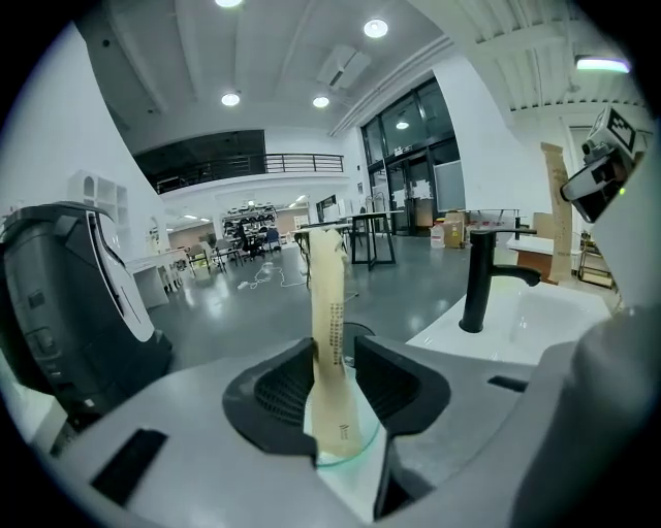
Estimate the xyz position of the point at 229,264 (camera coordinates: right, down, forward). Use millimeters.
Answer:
(-3041, 78, 4134)

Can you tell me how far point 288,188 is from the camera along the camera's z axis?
5.781m

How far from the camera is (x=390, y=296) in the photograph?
4.398ft

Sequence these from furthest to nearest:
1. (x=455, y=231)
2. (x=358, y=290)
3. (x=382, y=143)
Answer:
(x=382, y=143) > (x=455, y=231) > (x=358, y=290)

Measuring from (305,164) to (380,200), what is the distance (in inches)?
133.11

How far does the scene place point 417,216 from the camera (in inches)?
173.15

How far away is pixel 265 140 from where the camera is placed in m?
4.882

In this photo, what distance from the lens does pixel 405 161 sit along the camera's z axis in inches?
162.55

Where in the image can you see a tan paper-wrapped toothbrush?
(328, 308)

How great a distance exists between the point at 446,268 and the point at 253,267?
3.575 meters

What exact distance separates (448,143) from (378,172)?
2736 mm

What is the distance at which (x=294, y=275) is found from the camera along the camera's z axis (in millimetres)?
2308

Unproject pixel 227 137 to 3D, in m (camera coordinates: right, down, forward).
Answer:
(-4.088, -4.881, 4.418)

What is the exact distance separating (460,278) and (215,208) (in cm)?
659.9

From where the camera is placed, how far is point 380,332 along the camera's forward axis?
0.923m

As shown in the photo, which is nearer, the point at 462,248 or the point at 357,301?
the point at 357,301

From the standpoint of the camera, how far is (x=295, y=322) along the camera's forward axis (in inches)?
45.30

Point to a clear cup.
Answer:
(359, 446)

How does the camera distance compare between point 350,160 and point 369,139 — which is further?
point 350,160
